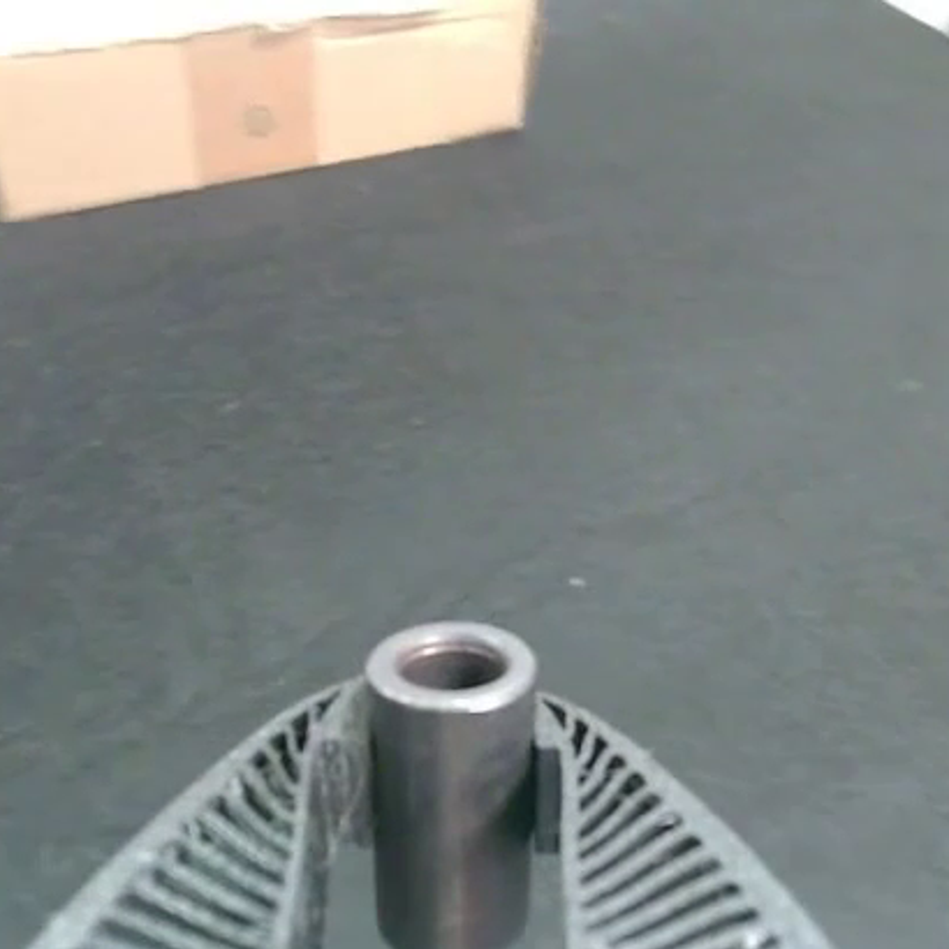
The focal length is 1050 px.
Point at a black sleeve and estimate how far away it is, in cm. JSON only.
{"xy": [452, 785], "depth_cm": 11.7}
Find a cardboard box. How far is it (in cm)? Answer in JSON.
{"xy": [232, 96], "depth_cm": 33.0}
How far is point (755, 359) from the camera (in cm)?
31.8
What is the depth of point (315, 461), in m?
0.277
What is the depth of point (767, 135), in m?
0.406
